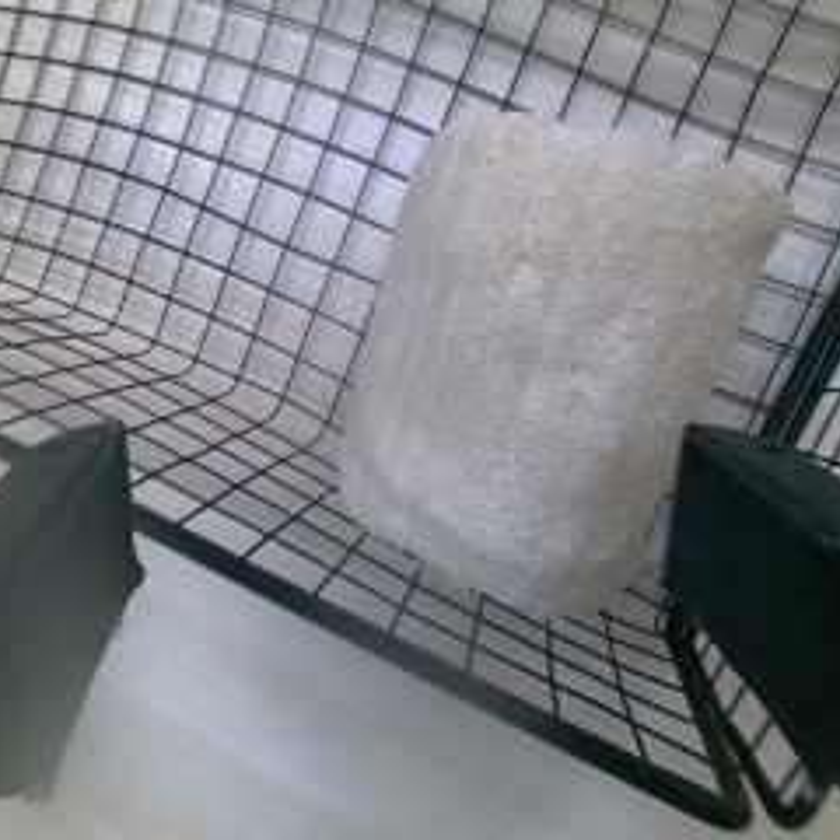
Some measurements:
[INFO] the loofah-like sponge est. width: 0.056 meters
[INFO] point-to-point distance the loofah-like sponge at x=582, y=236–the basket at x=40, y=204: 0.162 meters
